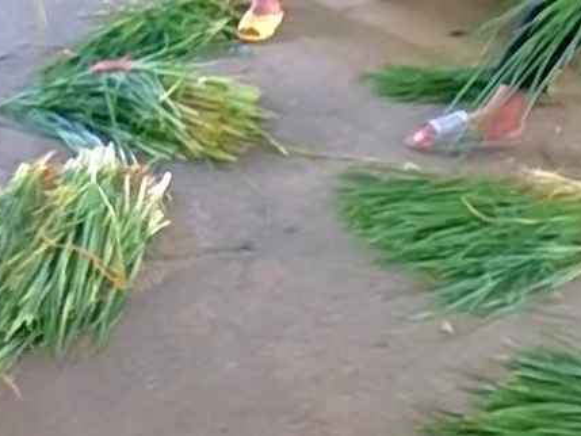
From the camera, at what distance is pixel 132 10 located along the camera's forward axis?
2.361m

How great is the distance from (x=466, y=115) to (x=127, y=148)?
0.753 m

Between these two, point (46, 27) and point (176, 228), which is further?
point (46, 27)

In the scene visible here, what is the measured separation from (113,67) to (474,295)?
1014 millimetres

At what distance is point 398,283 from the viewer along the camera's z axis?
55.47 inches

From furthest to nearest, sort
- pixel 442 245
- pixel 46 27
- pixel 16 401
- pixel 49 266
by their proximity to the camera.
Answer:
pixel 46 27
pixel 442 245
pixel 49 266
pixel 16 401

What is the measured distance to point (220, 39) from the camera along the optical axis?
7.674 ft

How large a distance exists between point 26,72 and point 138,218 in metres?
0.825

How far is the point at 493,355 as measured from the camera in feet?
4.146

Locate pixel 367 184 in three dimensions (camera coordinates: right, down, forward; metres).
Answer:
(0.153, -0.066, 1.642)

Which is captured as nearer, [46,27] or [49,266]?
[49,266]

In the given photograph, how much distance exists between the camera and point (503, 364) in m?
1.247

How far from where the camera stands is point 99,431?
3.603 feet

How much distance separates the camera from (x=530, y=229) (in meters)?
1.496

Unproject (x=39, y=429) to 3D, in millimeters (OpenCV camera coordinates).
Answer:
(-335, 283, 1090)

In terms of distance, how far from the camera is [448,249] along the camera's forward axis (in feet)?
4.785

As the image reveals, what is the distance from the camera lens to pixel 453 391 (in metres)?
1.188

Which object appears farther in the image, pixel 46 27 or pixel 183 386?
pixel 46 27

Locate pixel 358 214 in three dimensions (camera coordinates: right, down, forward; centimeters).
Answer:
(12.6, -0.6, 154.6)

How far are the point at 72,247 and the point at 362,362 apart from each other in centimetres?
49.7

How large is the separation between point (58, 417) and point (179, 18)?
4.873 ft

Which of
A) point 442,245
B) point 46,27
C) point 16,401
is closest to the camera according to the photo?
point 16,401

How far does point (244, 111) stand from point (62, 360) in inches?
31.82
